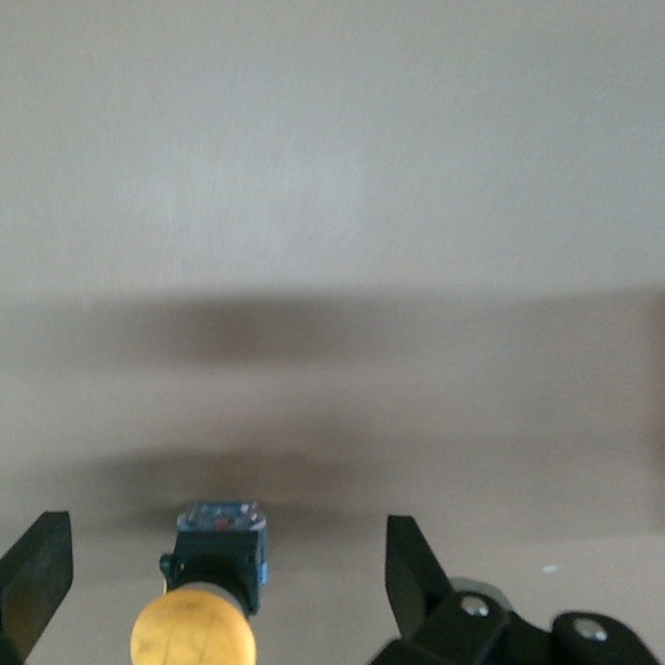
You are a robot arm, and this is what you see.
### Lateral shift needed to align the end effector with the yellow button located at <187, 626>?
Should be 1.3cm to the left.

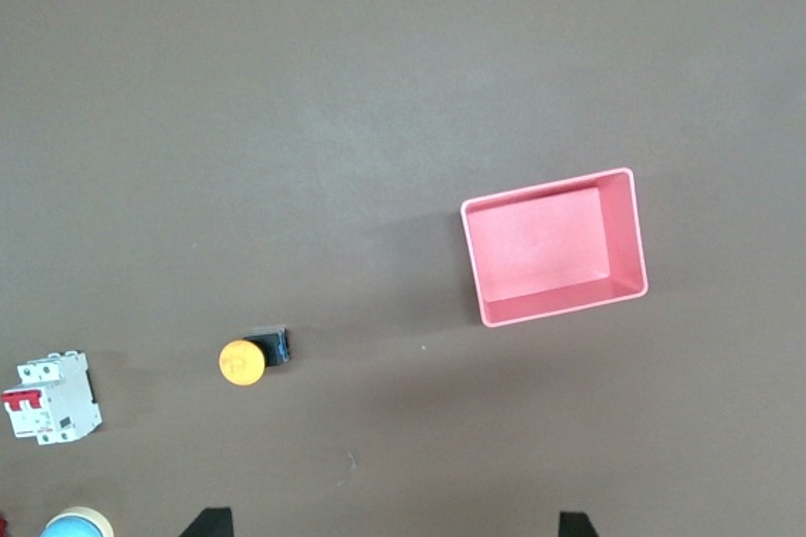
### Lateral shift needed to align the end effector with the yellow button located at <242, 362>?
Should be 15.0cm to the left.

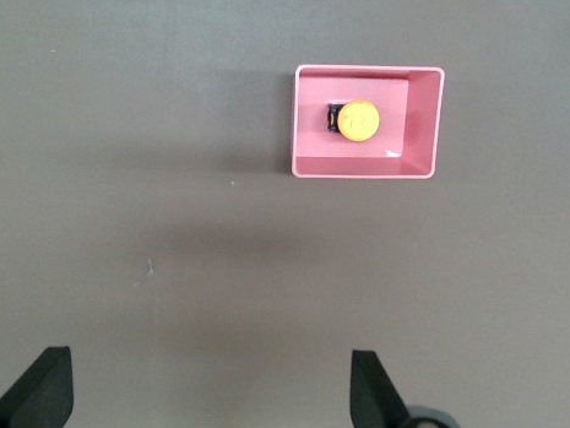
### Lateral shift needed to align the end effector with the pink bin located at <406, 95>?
Should be 19.2cm to the right.

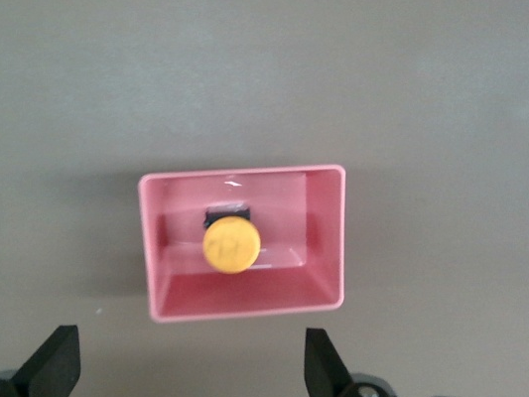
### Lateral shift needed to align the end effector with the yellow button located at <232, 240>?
Should be 2.0cm to the right.

